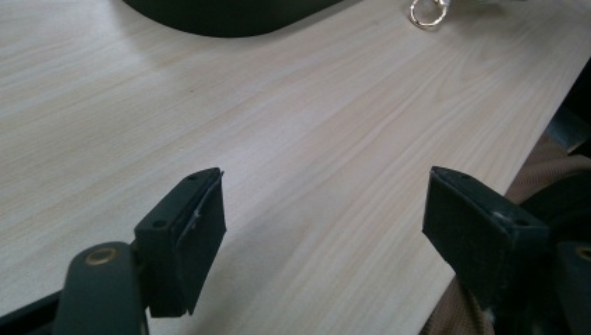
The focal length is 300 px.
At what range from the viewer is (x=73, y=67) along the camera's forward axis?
0.517ft

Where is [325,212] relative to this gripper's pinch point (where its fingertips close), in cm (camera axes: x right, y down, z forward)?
(0.6, 1.6, 4.2)

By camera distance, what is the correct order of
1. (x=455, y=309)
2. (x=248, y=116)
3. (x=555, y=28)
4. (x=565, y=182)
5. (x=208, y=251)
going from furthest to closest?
(x=555, y=28), (x=565, y=182), (x=455, y=309), (x=248, y=116), (x=208, y=251)

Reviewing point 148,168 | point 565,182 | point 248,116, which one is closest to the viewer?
point 148,168

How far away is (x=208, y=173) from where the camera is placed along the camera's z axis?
3.65 inches

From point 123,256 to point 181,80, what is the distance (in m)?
0.130

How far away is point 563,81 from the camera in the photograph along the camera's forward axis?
0.268 m

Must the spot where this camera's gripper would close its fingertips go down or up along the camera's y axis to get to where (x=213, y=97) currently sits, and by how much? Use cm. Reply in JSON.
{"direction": "up", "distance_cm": 4.7}

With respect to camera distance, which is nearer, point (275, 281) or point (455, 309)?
point (275, 281)

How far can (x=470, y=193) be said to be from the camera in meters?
0.079

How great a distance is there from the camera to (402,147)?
188 millimetres

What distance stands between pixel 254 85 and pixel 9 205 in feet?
0.417

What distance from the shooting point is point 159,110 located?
15.9 centimetres

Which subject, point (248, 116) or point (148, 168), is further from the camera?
point (248, 116)

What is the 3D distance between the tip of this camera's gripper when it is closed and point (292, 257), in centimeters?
4.5

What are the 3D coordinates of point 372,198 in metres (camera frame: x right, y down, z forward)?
(0.042, 0.017, 0.166)

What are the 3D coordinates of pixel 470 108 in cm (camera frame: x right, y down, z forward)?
(12.8, -4.4, 22.1)

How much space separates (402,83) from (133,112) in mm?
174

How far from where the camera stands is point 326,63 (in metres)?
0.206

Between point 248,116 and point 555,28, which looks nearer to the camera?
point 248,116

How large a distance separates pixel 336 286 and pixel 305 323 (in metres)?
0.021

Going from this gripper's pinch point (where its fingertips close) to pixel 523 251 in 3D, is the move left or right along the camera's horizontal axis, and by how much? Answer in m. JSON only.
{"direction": "right", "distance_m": 0.040}

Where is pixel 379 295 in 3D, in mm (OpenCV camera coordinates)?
(40, 60, 142)

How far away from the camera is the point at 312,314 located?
0.132 metres

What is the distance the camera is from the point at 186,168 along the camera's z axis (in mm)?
148

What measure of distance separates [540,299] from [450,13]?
0.941ft

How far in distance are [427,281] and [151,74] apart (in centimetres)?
18.3
